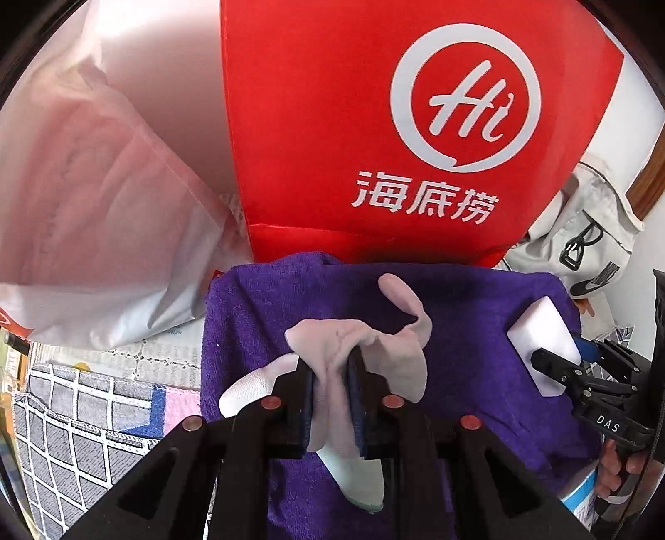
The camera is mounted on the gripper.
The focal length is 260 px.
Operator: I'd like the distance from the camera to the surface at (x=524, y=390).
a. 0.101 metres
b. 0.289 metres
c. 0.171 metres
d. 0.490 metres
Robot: c. 0.171 metres
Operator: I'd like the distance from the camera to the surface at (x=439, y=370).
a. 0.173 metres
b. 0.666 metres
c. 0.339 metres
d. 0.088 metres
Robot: a. 0.173 metres
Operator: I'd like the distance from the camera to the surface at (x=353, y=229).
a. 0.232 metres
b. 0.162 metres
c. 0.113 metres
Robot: b. 0.162 metres
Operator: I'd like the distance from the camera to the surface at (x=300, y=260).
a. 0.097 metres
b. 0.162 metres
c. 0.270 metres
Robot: b. 0.162 metres
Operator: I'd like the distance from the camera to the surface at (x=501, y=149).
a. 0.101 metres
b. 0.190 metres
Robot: a. 0.101 metres
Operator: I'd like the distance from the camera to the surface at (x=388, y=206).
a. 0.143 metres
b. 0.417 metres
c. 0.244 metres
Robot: a. 0.143 metres
